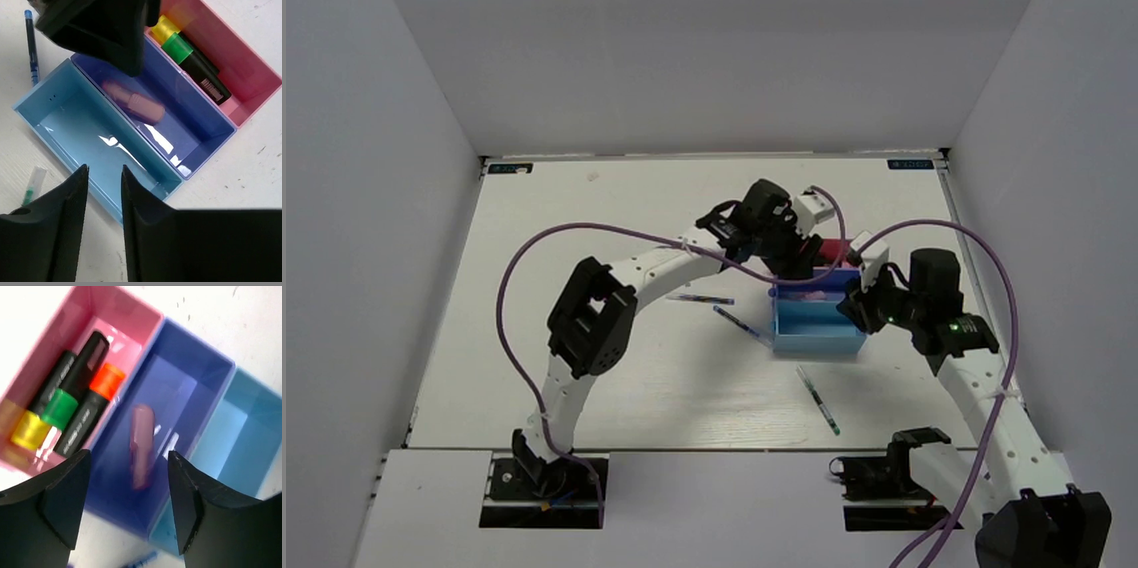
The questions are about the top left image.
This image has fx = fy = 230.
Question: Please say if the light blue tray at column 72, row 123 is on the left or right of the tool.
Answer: left

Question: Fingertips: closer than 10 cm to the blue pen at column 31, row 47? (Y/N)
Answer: N

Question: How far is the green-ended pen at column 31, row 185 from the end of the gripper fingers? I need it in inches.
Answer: 6.6

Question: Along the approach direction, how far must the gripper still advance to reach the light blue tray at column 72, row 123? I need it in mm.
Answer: 122

